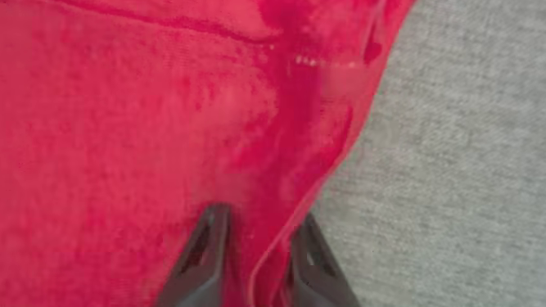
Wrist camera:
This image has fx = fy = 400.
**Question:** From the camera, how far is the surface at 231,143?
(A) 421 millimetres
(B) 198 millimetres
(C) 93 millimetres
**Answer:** (C) 93 millimetres

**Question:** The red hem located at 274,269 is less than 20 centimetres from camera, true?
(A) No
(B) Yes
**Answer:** (B) Yes

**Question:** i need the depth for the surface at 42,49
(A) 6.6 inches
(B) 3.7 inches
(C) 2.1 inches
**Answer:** (B) 3.7 inches

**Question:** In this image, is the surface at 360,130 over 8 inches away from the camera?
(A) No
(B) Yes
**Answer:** (A) No

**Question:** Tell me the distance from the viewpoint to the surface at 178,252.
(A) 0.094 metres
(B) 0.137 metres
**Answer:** (A) 0.094 metres

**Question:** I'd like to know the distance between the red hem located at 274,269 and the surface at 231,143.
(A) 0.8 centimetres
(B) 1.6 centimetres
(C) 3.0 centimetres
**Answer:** (C) 3.0 centimetres

